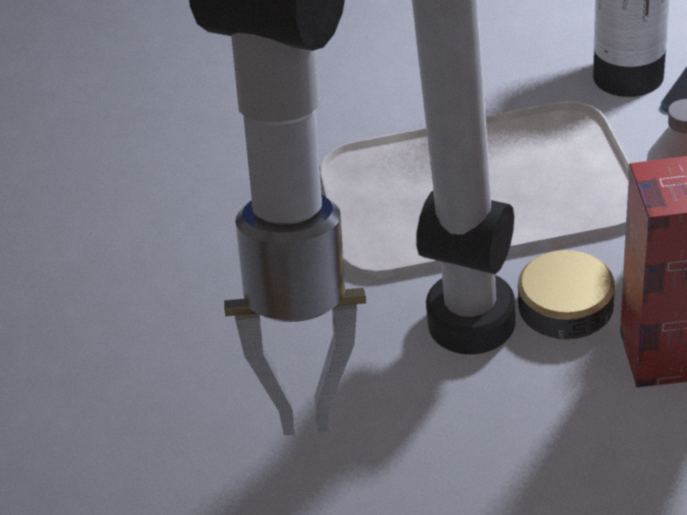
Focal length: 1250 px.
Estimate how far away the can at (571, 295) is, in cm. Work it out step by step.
True size ≈ 8.3 cm
Edge pixels: (518, 295), (614, 295)
Size in the image = 614 - 518 = 96 px
Distance from the camera = focal length * true size / size in the image = 1250 * 8.3 / 96 = 108.1 cm
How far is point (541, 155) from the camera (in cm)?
128.5
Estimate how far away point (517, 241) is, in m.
1.20
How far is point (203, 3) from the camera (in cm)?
66.5
